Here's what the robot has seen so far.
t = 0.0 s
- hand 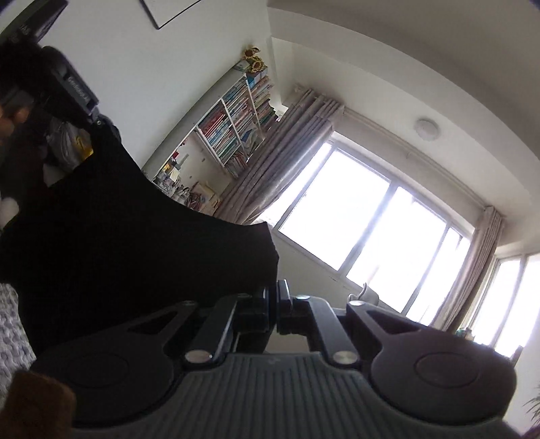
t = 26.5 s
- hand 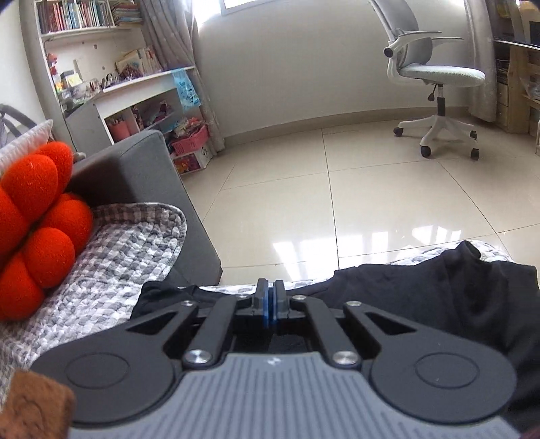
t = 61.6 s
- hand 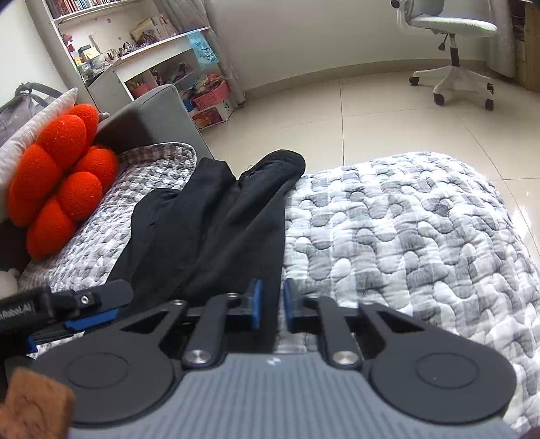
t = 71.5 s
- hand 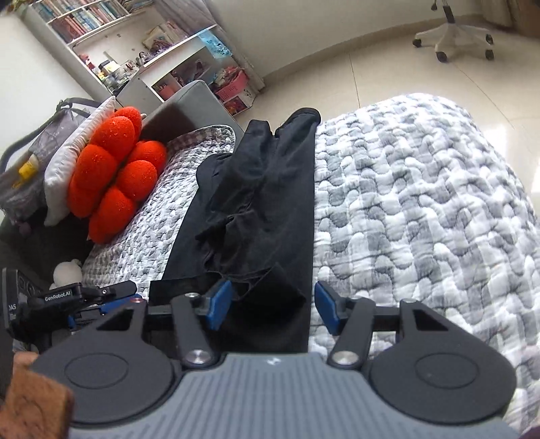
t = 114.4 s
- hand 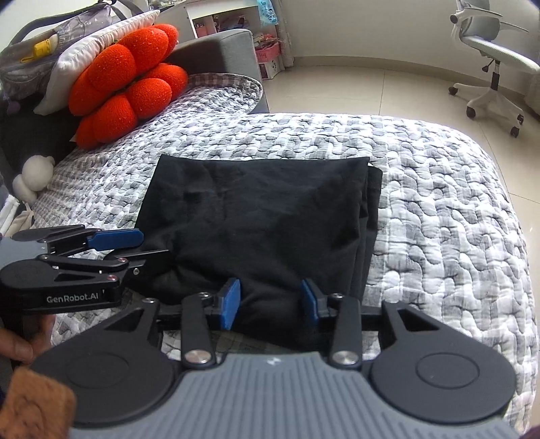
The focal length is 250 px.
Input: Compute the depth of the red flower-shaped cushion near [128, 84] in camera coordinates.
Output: Maybe 1.7 ft.
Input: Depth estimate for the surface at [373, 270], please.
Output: The depth is 0.6 ft.
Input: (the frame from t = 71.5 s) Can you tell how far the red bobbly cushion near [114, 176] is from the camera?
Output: The camera is 2.1 ft from the red bobbly cushion near [114, 176].
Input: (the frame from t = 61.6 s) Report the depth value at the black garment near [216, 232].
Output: 0.7 ft from the camera.
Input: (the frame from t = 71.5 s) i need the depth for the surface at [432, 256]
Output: The surface at [432, 256] sits about 0.5 ft away.
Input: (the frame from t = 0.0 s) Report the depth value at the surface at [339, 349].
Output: That's 0.2 ft.
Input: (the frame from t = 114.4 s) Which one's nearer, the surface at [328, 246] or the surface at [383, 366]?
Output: Pretty sure it's the surface at [383, 366].
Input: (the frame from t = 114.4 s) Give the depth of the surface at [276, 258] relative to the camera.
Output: The camera is 0.6 ft from the surface at [276, 258].
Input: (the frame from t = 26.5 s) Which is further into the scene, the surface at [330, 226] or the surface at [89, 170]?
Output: The surface at [330, 226], I'd say.
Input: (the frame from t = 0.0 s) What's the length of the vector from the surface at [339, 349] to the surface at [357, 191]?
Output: 8.8 ft
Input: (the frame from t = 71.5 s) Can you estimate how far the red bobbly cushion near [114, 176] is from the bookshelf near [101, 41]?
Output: Just about 4.9 ft.
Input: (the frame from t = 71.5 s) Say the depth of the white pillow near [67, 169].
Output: Somewhere near 1.7 ft.
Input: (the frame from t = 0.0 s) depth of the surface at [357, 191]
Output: The depth is 8.4 ft.
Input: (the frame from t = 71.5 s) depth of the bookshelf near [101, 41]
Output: I'd estimate 3.7 ft.
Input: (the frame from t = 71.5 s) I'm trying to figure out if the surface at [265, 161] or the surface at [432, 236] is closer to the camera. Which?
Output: The nearer one is the surface at [432, 236].
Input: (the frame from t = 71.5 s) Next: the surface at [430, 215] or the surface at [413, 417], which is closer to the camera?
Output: I'd say the surface at [413, 417].
